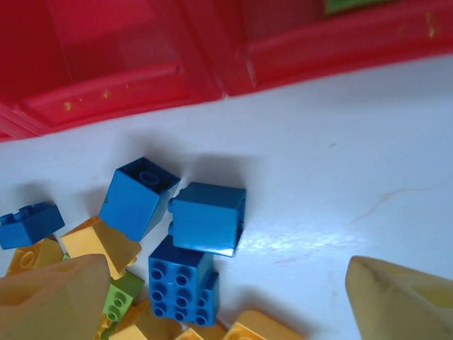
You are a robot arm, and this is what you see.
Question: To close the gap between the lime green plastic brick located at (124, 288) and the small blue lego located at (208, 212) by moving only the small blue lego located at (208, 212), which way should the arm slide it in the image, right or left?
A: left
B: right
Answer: A

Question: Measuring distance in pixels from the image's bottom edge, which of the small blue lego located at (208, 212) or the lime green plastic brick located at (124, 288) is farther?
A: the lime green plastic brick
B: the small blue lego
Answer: B

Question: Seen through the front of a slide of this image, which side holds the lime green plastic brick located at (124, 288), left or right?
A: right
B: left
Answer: B

